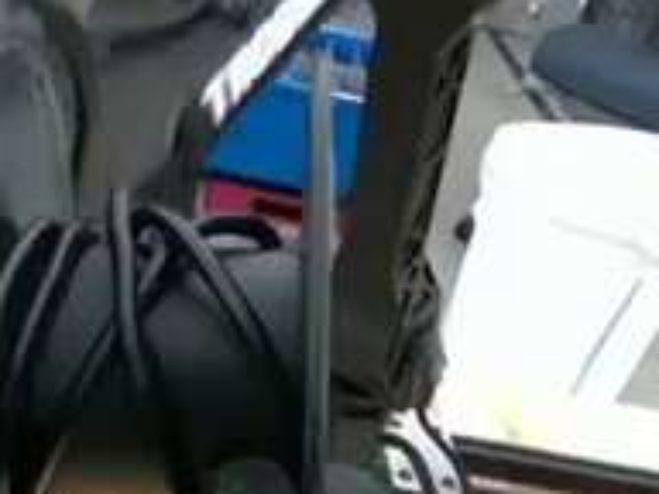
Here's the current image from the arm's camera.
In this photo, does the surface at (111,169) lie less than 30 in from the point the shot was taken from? yes
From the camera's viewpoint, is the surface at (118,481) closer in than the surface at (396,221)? yes
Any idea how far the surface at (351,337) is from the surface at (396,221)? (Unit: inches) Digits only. 3.5
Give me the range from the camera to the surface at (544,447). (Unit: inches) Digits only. 32.1
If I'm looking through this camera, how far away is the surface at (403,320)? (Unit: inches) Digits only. 26.0
